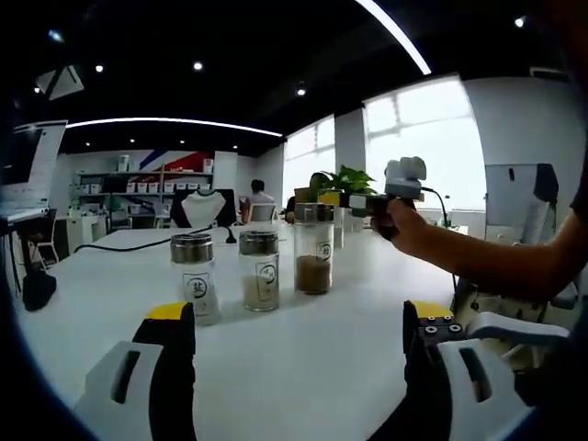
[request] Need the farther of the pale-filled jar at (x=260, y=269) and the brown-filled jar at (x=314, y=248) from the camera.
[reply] the brown-filled jar
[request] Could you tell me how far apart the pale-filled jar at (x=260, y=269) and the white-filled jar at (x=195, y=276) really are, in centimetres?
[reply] approx. 7.0 cm
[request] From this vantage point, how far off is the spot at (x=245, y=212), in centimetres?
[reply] approx. 273.7 cm
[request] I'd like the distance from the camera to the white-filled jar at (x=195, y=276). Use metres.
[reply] approx. 0.152 m
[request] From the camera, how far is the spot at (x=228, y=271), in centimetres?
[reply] approx. 32.8 cm
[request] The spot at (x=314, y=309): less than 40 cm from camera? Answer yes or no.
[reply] yes
